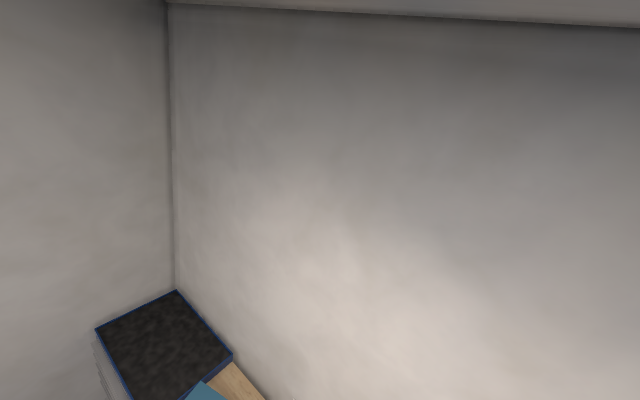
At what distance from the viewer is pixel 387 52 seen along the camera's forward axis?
600 mm

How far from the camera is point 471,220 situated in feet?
1.88

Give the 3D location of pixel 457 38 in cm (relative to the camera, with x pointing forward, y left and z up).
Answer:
(51.4, -29.6, 34.8)

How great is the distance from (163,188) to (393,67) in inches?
55.56

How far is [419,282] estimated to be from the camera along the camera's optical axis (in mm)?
681

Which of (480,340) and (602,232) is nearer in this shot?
(602,232)

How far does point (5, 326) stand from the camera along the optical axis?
110.6cm

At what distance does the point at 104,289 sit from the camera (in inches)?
54.79

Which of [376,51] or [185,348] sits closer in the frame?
[376,51]

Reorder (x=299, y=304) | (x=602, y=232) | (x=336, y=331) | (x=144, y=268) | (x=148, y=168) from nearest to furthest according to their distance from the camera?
(x=602, y=232), (x=336, y=331), (x=299, y=304), (x=148, y=168), (x=144, y=268)

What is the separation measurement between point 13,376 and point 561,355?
7.444 feet

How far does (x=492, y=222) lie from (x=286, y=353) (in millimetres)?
1061

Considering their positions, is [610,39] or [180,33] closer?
[610,39]

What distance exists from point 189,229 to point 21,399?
1.22 metres

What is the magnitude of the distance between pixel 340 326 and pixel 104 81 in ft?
4.65

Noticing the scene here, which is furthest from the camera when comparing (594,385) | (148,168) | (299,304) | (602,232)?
(148,168)

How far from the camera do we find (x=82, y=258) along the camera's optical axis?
1.24 m

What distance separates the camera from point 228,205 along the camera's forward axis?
3.788 feet

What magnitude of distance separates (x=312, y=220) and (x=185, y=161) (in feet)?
2.88

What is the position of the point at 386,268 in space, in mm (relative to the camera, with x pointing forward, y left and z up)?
(733, -204, -210)

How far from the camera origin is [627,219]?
430mm

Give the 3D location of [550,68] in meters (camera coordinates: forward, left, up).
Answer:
(0.444, -0.429, 0.245)

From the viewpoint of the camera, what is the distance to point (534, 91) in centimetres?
46.3
